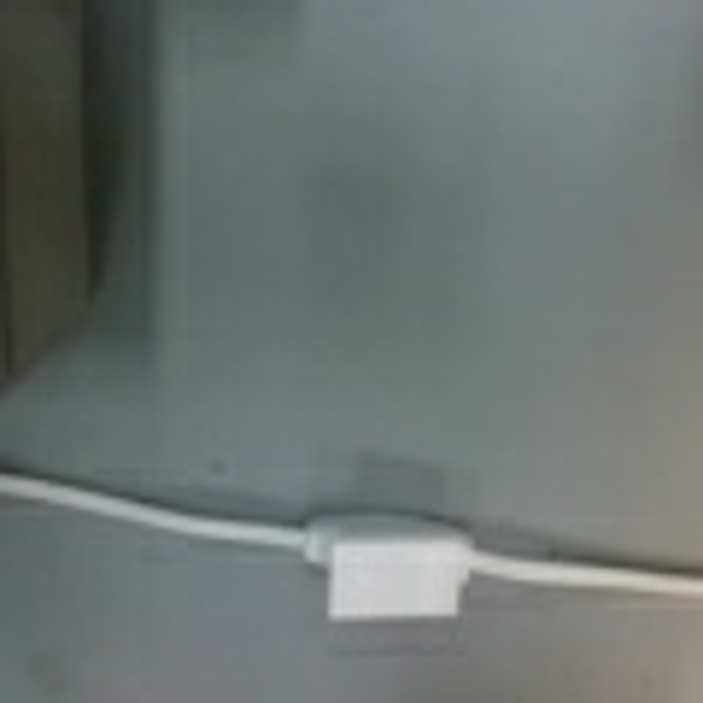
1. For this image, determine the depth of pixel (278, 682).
14in or so.
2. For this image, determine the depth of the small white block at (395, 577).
12in or so.
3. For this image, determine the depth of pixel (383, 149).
11in or so.
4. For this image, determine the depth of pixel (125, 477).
13in or so.
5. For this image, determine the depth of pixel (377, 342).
12in or so.
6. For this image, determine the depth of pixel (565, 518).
12in or so.
